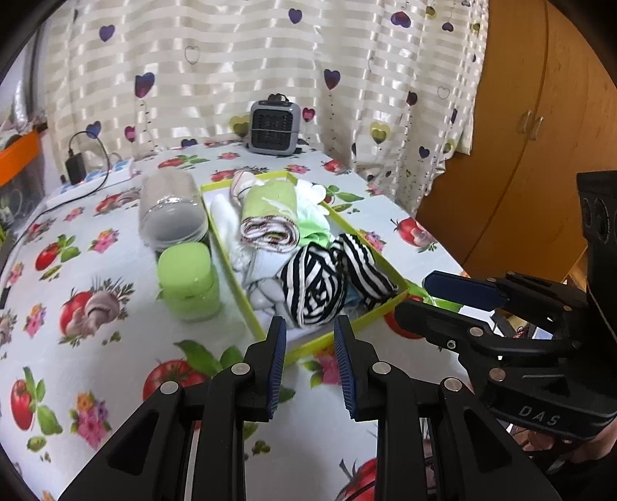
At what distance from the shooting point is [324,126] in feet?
2.134

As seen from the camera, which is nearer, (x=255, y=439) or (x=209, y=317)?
(x=255, y=439)

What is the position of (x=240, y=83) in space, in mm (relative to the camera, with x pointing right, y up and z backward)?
(-177, 466, -471)

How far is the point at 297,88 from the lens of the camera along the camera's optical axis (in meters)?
0.547

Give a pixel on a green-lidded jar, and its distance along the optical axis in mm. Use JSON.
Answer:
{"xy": [188, 281], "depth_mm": 168}

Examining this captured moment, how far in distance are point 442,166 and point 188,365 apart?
1.059 metres

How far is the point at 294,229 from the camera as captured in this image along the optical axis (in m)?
0.204

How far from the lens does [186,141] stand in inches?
20.73

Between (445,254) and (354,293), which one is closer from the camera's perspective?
(354,293)

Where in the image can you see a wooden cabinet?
[520, 115]

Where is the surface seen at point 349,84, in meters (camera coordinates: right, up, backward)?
(0.112, 0.479, -0.502)

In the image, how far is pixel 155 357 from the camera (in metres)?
0.170

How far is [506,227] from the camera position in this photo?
677mm

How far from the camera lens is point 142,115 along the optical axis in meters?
0.397

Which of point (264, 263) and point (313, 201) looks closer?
point (264, 263)

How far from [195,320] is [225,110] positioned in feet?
1.845

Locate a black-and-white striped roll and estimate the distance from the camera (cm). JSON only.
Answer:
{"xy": [314, 286], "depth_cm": 19.4}

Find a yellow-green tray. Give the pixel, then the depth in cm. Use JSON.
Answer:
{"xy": [246, 304], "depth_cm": 19.3}

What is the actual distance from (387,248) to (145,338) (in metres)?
0.318

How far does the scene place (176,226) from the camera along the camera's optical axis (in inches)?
8.35

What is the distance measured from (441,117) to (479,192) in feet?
1.107

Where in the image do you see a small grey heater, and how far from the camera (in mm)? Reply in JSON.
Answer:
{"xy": [273, 127], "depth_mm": 476}
